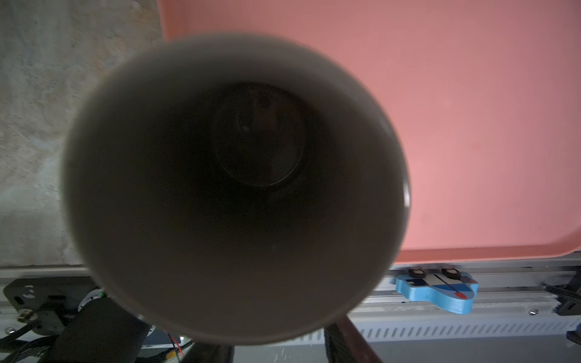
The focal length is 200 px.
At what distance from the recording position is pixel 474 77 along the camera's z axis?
0.465 feet

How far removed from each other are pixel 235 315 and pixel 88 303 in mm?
214

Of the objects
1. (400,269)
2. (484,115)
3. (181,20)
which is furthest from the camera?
(400,269)

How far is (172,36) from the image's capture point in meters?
0.12

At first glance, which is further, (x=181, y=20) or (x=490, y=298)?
(x=490, y=298)

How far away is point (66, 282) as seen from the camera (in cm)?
19.1

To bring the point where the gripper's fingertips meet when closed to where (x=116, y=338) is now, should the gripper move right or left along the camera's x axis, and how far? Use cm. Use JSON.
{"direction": "left", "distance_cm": 14.6}

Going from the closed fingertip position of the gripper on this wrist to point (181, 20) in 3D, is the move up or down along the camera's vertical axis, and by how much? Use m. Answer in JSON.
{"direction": "up", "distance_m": 0.144}

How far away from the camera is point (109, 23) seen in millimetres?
120

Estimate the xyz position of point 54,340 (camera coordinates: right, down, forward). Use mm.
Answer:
(-228, 140, 201)

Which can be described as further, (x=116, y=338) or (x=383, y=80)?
(x=116, y=338)

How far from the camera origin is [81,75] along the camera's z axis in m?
0.13

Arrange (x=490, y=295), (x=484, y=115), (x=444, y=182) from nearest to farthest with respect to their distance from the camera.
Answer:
1. (x=484, y=115)
2. (x=444, y=182)
3. (x=490, y=295)

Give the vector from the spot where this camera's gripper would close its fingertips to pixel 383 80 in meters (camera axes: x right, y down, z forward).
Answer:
(0.069, -0.120, 0.045)

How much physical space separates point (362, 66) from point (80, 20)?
173 mm

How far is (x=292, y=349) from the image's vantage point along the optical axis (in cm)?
26.4

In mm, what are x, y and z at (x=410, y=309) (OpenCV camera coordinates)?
(152, 135, 243)

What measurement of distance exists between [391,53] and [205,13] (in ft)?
0.39

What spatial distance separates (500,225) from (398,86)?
17.5cm

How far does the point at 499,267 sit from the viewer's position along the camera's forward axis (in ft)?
0.74

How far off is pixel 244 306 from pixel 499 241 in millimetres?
274

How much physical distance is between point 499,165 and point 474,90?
71 mm

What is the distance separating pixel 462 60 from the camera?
137 millimetres

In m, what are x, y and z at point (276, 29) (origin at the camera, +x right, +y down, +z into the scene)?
(-0.004, -0.092, 0.126)

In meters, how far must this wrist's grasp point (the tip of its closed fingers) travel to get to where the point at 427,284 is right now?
0.19

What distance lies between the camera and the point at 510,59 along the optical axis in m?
0.14

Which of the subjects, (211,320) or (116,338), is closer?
(211,320)
